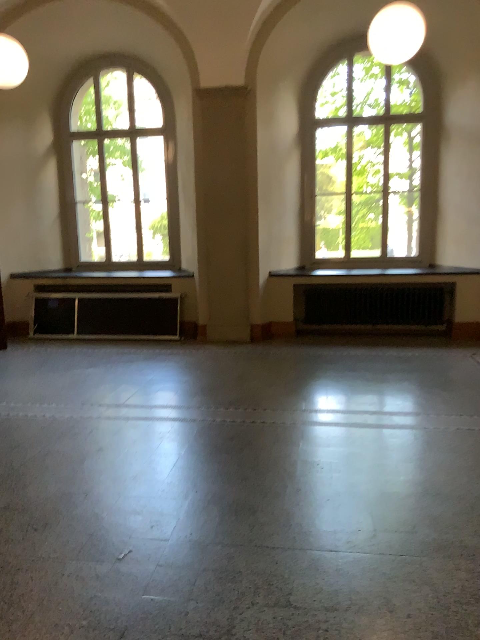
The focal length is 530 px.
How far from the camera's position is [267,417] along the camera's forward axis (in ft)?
13.9

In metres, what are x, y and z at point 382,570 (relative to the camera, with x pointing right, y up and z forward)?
(0.62, -1.11, 2.30)

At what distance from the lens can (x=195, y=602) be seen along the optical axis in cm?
214

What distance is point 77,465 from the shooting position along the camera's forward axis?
3.40m

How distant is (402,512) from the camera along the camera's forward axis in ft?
9.05

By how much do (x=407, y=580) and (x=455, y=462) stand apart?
1275mm

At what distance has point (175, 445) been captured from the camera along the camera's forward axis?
3709 mm

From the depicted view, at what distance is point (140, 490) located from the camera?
3062 mm

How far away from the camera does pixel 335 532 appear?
2.59m

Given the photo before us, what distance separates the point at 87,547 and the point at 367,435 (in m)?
2.10

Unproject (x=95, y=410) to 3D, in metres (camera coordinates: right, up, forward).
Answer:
(-1.20, -0.81, 4.44)

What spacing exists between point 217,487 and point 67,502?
835 millimetres

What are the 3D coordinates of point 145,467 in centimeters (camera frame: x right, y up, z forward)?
(-59, -97, 336)

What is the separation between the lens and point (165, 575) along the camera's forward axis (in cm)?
231

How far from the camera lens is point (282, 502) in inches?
114
